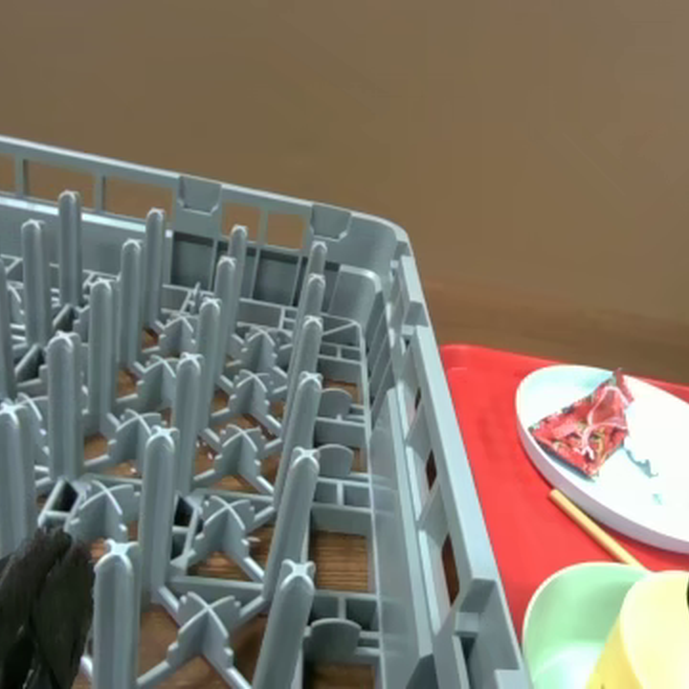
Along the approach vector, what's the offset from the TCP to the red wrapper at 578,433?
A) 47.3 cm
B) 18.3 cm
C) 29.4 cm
C) 29.4 cm
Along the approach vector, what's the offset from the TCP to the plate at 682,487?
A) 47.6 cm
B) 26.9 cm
B) 26.9 cm
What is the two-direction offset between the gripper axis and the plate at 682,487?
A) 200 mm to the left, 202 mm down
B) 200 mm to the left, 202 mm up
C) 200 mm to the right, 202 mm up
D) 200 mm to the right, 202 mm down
D) 200 mm to the right, 202 mm down
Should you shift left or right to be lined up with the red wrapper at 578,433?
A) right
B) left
A) right
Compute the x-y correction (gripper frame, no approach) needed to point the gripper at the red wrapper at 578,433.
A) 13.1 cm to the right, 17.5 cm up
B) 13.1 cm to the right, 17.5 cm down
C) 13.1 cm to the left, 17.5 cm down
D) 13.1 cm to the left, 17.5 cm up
B) 13.1 cm to the right, 17.5 cm down
